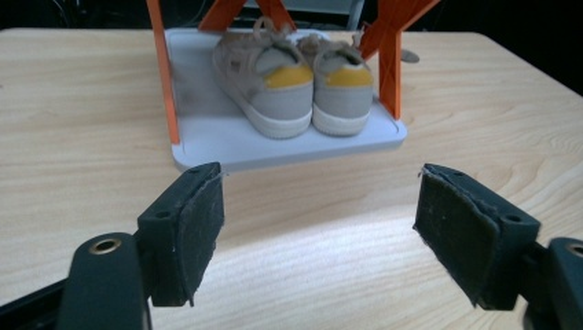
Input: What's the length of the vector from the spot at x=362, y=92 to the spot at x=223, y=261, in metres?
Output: about 0.184 metres
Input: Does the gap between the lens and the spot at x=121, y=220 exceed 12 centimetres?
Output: yes
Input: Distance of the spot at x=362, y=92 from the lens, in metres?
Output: about 0.270 metres
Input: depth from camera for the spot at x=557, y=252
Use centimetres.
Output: about 6.0 centimetres
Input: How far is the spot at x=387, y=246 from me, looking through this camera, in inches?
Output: about 9.3 inches
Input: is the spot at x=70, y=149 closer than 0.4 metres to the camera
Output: yes
